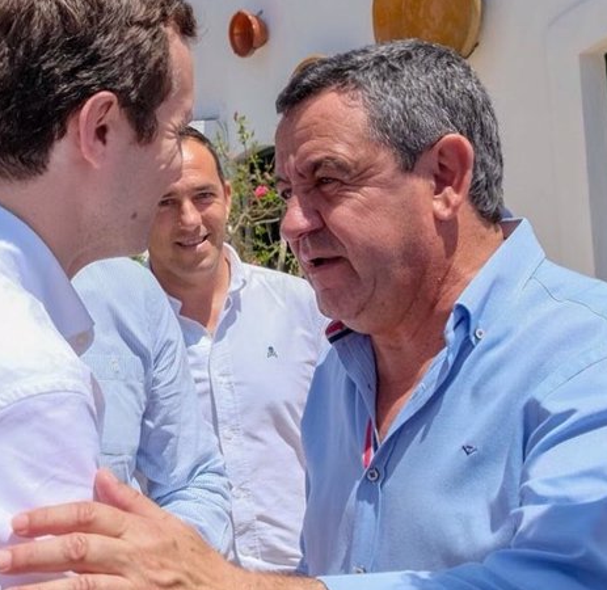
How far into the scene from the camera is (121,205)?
1683 mm

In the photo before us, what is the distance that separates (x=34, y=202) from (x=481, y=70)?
491 centimetres

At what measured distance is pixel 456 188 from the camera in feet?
7.13

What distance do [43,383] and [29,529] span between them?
15 centimetres

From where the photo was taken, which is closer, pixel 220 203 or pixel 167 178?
pixel 167 178

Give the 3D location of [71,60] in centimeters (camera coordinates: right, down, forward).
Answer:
(-28, -29, 157)

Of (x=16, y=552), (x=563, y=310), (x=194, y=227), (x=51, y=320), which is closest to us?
(x=16, y=552)

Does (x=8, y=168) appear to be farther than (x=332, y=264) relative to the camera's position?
No

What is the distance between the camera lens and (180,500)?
9.33 feet

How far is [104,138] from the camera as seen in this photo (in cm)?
163

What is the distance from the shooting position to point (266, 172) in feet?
25.1

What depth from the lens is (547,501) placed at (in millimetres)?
1646

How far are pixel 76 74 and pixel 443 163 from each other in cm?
78

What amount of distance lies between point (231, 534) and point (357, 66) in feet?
3.90

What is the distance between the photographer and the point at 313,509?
7.19 ft

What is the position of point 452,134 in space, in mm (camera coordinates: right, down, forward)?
(250, -269, 2163)

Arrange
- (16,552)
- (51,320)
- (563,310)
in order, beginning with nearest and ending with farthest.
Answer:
1. (16,552)
2. (51,320)
3. (563,310)

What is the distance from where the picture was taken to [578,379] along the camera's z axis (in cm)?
178

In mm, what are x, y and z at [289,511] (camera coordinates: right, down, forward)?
(-41, 613, 3686)

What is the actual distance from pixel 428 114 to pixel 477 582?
85 cm

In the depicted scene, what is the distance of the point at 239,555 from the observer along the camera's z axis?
145 inches

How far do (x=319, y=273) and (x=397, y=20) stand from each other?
15.0ft

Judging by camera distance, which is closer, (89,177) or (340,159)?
(89,177)
